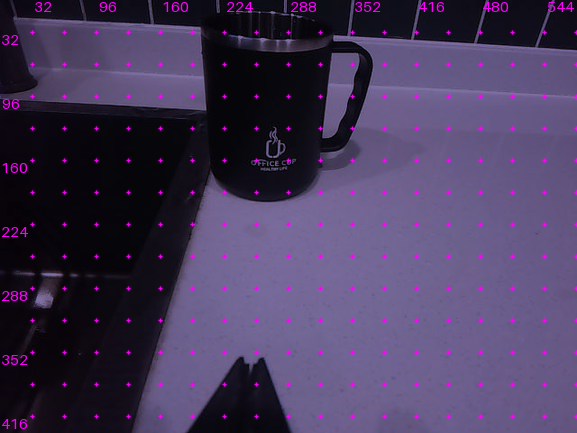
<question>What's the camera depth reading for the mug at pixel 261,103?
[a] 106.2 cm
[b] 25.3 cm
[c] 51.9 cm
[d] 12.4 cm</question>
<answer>[b]</answer>
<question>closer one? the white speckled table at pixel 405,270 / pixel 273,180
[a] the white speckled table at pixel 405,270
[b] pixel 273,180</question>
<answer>[a]</answer>
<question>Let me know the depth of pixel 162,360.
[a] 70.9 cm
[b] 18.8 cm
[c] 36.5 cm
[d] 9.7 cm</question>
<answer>[b]</answer>
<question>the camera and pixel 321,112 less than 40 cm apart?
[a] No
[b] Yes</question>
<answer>[b]</answer>
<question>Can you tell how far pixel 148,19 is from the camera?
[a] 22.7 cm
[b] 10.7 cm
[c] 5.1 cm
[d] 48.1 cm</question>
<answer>[d]</answer>
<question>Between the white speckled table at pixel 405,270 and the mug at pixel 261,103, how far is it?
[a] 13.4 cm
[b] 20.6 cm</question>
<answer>[a]</answer>
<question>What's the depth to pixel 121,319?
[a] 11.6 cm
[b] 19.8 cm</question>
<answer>[b]</answer>
